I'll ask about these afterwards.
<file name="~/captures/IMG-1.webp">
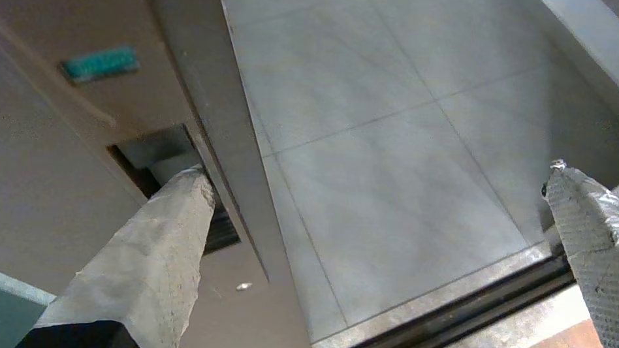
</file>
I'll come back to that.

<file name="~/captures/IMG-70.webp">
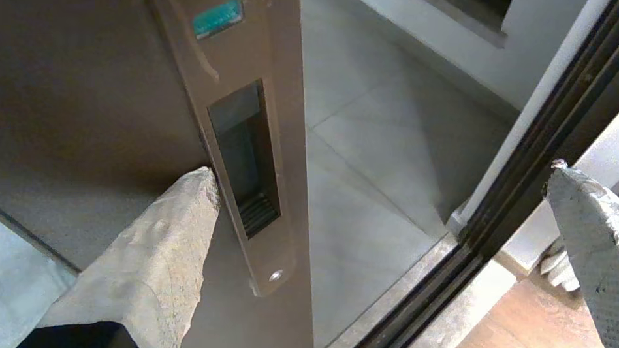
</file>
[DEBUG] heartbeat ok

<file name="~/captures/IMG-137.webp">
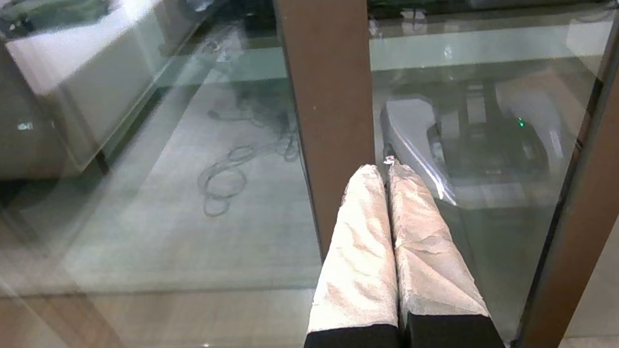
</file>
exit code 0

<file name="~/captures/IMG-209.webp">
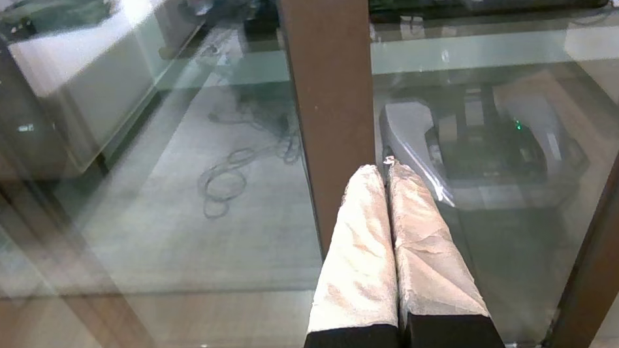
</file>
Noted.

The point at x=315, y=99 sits 0.4 m from the camera.
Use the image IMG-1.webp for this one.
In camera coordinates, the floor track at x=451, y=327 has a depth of 1.2 m.
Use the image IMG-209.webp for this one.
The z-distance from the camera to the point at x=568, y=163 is 0.5 m.
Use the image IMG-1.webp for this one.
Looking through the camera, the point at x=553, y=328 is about 1.1 m away.
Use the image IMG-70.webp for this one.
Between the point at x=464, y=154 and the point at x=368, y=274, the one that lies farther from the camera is the point at x=464, y=154.
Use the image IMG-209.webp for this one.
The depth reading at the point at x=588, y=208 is 0.6 m.
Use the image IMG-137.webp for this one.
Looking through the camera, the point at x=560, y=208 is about 0.6 m away.
